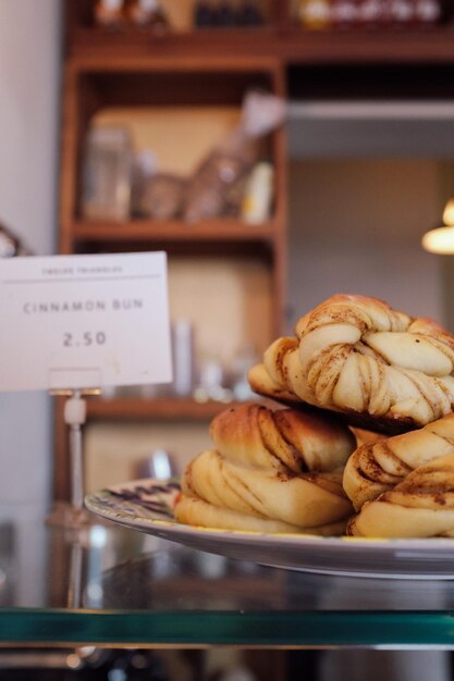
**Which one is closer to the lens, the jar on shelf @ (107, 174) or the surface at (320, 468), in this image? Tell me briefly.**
I'd say the surface at (320, 468).

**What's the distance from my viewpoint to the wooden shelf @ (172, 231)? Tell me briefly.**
2.39 m from the camera.

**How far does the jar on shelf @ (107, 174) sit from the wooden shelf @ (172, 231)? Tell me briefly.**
They're about 0.20 m apart.

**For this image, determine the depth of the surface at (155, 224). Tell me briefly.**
Roughly 2.39 m from the viewpoint.

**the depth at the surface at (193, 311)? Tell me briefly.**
Approximately 2.67 m.

